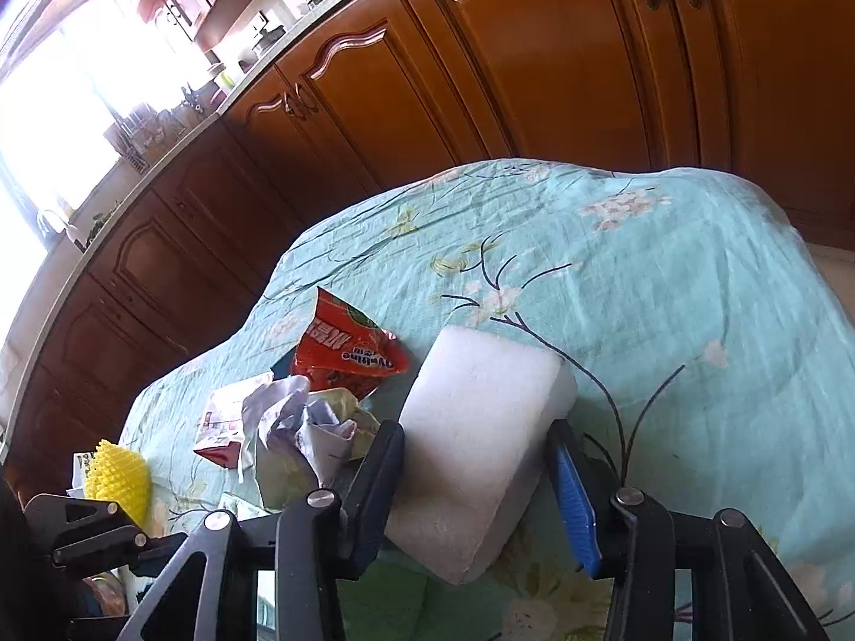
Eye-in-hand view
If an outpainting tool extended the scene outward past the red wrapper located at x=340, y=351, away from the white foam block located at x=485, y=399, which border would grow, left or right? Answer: left
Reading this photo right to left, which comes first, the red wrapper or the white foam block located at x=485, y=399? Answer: the white foam block
